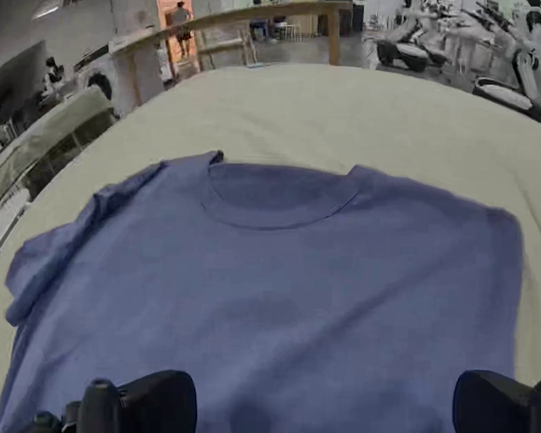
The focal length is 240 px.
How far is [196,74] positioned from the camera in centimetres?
85.6

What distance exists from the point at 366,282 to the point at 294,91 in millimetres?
469

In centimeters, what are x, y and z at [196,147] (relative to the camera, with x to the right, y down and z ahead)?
(-11.0, -10.1, 34.3)

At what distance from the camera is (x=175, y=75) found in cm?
220.8

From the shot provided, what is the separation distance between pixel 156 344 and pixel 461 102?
744 mm

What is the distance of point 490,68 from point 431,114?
432.1 cm

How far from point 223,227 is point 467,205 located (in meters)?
0.226

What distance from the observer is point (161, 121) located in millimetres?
481

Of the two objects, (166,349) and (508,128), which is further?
(508,128)

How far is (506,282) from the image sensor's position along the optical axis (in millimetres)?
122

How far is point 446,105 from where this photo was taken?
42.4cm

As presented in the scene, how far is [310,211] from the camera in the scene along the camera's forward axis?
7.68 inches

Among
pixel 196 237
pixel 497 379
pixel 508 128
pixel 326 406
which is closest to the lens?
pixel 497 379

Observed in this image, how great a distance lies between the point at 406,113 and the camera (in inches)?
14.66

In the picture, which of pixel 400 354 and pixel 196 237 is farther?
pixel 196 237

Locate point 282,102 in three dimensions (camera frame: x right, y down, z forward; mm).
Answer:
(14, -218, 438)

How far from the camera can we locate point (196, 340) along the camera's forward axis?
13.1 centimetres

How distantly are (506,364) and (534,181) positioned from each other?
1.050 ft

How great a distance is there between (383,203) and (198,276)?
0.159m

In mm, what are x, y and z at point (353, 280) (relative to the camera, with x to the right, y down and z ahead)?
(49, 38, 136)

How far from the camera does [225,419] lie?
0.316ft

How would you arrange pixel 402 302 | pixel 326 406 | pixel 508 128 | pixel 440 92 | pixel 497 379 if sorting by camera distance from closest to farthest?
pixel 497 379 < pixel 326 406 < pixel 402 302 < pixel 508 128 < pixel 440 92

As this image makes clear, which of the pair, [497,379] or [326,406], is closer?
[497,379]
